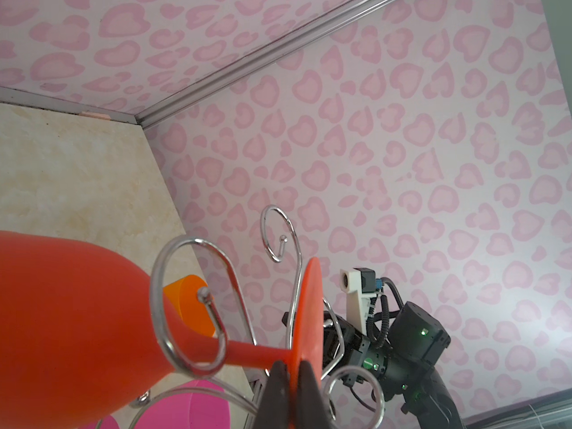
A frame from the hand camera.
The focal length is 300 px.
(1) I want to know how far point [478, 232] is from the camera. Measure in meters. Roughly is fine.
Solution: 0.73
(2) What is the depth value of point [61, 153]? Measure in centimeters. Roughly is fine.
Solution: 48
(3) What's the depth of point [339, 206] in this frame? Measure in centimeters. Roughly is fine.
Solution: 76
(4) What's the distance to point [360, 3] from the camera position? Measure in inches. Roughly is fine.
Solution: 25
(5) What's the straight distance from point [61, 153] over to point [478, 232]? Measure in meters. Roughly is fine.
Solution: 0.88
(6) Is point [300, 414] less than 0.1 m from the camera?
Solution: Yes
